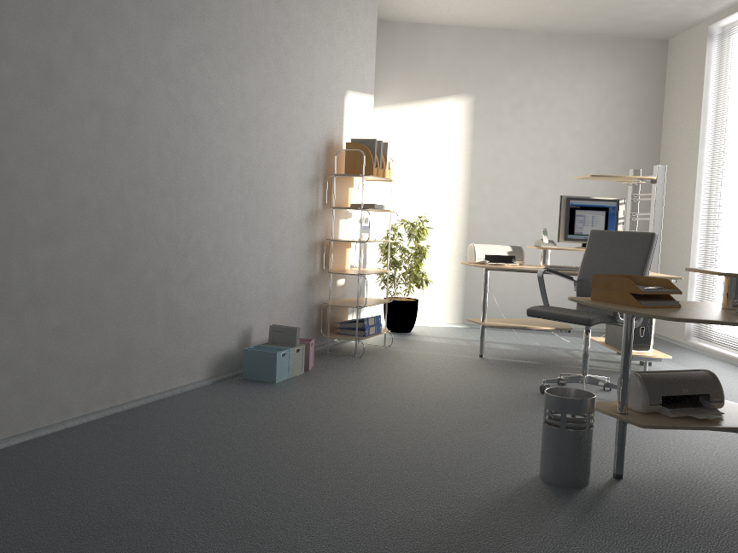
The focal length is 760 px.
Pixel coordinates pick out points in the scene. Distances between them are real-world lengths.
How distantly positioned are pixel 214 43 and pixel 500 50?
3831mm

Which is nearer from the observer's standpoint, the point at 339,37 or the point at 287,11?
the point at 287,11

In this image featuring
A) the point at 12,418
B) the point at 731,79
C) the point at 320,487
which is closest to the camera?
the point at 320,487

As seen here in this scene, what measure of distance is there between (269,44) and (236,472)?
305 centimetres

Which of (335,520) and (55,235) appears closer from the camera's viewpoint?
(335,520)

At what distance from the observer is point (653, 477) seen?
127 inches

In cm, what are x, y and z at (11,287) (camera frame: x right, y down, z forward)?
(-154, 5, 329)

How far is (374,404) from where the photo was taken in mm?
4310

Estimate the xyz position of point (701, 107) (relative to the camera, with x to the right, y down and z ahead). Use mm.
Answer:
(3038, -1540, 6856)

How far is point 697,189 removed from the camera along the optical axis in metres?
6.91

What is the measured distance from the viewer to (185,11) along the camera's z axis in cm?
423

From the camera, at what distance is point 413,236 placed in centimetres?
697

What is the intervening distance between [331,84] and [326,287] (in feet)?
5.23

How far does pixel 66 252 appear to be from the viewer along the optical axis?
11.7 ft

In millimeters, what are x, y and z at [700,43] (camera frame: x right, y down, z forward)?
(3058, -2153, 6921)

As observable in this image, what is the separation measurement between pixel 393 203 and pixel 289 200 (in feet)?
7.49

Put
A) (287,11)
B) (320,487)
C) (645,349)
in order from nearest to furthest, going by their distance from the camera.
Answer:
(320,487) → (287,11) → (645,349)

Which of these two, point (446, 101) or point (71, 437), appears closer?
point (71, 437)

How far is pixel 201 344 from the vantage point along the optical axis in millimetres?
4579

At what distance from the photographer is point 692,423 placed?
3.04m

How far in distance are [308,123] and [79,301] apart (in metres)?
2.51

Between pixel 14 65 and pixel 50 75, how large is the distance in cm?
19

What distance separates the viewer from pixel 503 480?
3111mm
